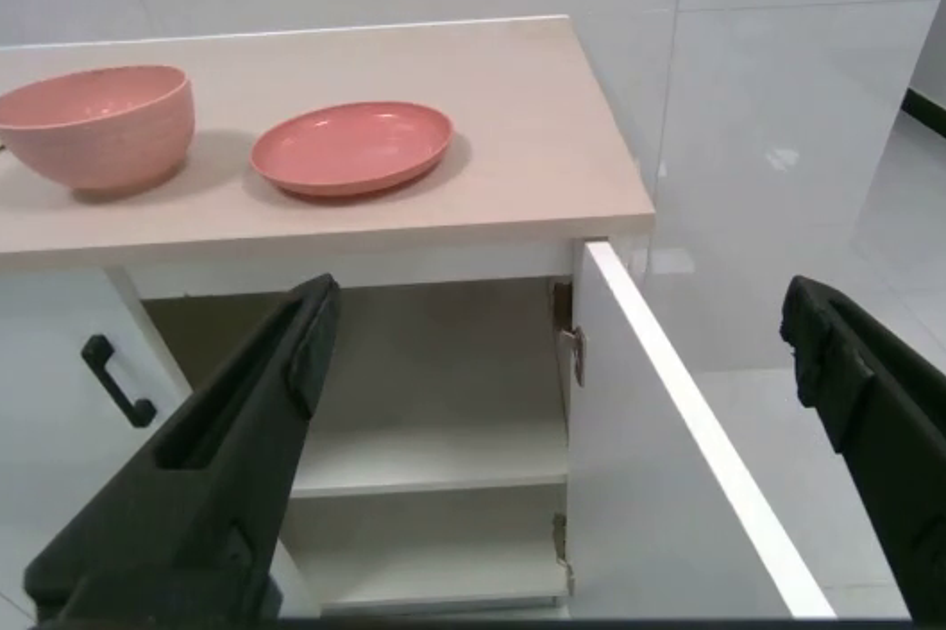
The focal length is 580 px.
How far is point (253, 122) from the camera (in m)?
0.569
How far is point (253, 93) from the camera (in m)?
0.630
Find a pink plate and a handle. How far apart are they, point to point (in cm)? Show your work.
Pink plate: at (358, 147), depth: about 51.3 cm
Handle: at (140, 412), depth: about 52.3 cm
Difference in the image plane: about 31.0 cm
Depth difference = 52.3 - 51.3 = 1.0 cm
Total distance = sqrt(difference in the image plane^2 + depth difference^2) = sqrt(31.0^2 + 1.0^2) = 31.0 cm
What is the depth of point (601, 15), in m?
0.869
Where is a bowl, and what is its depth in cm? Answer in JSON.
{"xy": [92, 126], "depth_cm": 40.1}
